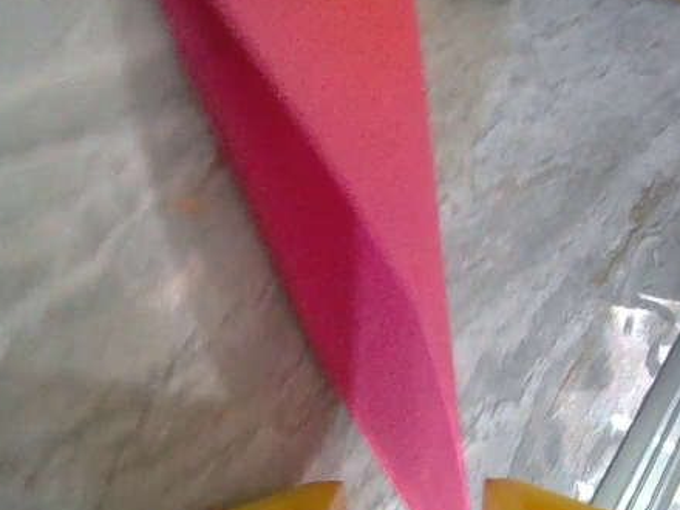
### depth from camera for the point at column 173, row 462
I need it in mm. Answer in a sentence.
Its depth is about 76 mm.

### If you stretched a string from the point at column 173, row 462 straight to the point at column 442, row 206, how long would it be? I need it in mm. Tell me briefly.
About 60 mm.

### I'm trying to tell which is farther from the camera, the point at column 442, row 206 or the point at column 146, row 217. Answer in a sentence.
The point at column 442, row 206 is the farther one.

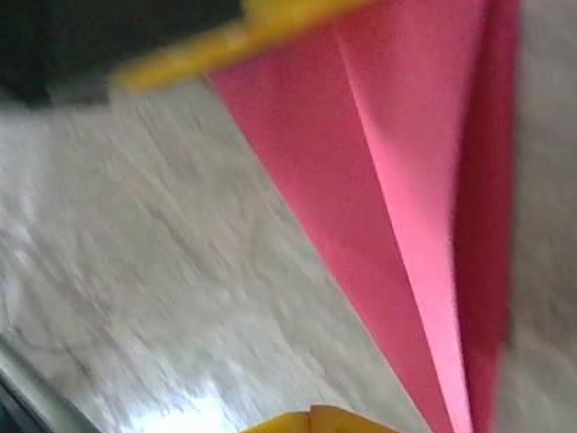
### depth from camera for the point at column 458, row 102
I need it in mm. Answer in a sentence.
Its depth is about 106 mm.

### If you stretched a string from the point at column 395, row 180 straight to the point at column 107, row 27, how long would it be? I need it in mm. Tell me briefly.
About 65 mm.

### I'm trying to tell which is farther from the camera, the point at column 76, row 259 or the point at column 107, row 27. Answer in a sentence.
The point at column 76, row 259 is the farther one.

